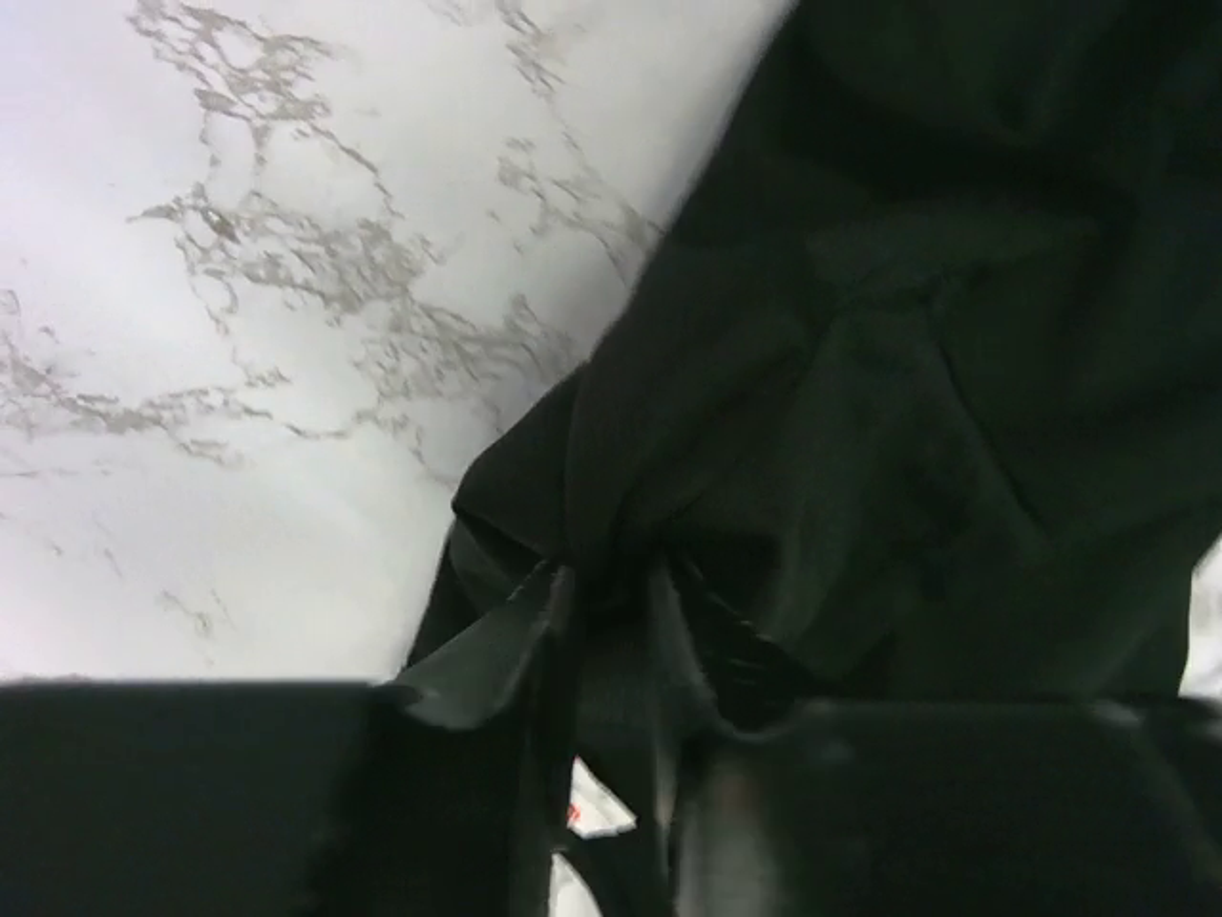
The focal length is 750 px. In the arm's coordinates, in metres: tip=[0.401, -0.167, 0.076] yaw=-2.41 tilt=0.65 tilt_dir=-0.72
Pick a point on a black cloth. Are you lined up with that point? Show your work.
Black cloth: pixel (902, 386)
Spot straight below the gripper: (619, 535)
Offset right in the picture: about 0.068 m
Offset up in the picture: about 0.028 m
Picture right, in the arm's axes = (cos(yaw), sin(yaw)) = (cos(-2.41), sin(-2.41)) = (-0.744, -0.668)
Picture up, in the arm's axes = (-sin(yaw), cos(yaw)) = (0.668, -0.744)
Move = offset right * picture right + offset up * picture up = 0.068 * (-0.744, -0.668) + 0.028 * (0.668, -0.744) = (-0.032, -0.066) m
Goal = tip + move = (0.401, -0.167) + (-0.032, -0.066) = (0.369, -0.233) m
Length of the move = sqrt((-0.032)^2 + (-0.066)^2) = 0.073 m
Lined up (within 0.02 m)? 0.073 >= 0.02, so no
